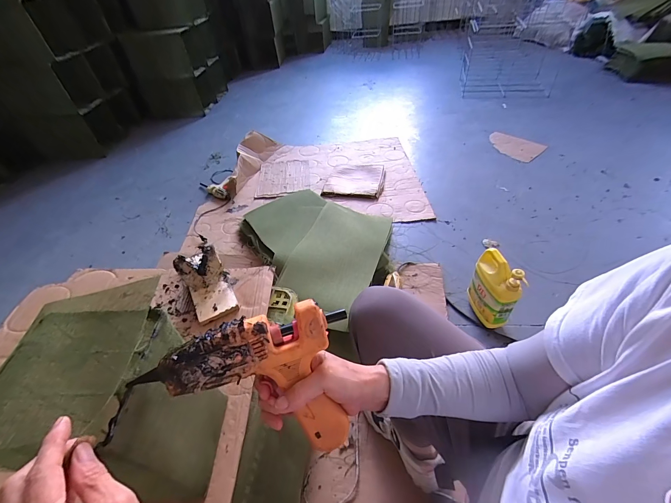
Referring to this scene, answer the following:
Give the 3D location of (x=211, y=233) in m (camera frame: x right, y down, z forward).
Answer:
(-0.532, -0.076, 1.324)

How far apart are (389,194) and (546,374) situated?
1169 millimetres

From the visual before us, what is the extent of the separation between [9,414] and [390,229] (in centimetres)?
113.2

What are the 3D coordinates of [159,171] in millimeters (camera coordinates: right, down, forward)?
(-1025, -468, 1792)

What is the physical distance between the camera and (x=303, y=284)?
97.7cm

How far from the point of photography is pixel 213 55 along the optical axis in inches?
92.39

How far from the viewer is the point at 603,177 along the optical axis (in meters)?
1.407

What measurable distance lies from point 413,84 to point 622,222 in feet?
5.666

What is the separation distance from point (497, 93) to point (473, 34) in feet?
1.385

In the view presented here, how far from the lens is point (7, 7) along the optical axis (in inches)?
55.43

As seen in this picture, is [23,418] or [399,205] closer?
[23,418]

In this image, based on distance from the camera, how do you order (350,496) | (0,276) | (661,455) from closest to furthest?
(661,455) → (350,496) → (0,276)

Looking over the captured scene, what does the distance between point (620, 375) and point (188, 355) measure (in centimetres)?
35.8

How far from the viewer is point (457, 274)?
1.068m

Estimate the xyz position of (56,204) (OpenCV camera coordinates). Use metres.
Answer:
(-1.568, -0.266, 1.729)

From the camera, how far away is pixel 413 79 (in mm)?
2407

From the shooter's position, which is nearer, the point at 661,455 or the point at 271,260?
the point at 661,455

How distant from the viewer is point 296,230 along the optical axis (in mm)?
1184

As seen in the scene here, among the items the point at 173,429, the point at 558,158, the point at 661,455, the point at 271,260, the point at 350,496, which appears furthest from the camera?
the point at 558,158

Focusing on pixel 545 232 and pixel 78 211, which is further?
pixel 78 211

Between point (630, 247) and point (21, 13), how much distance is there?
9.112 feet

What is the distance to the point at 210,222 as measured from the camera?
4.537ft

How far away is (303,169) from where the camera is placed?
1.622 metres
